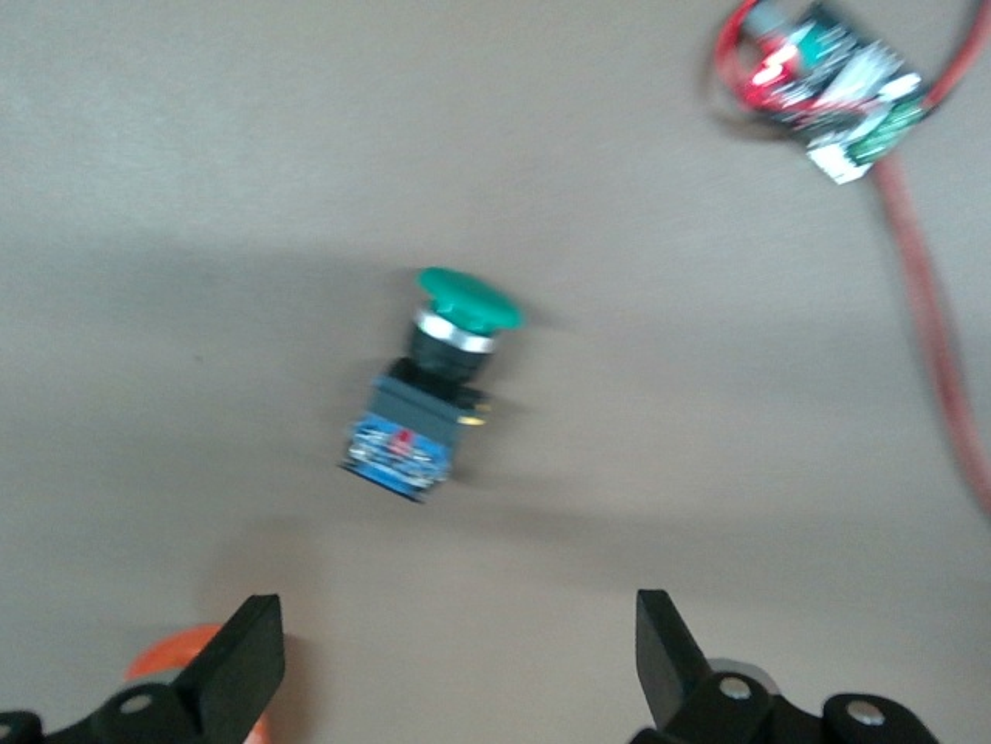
Seen from the wrist camera, the green button at (434, 388) is offset from the fingertips by 13 mm left.
Moving straight along its axis, the tool tip reaches the level of the green button at (434, 388) after 50 mm.
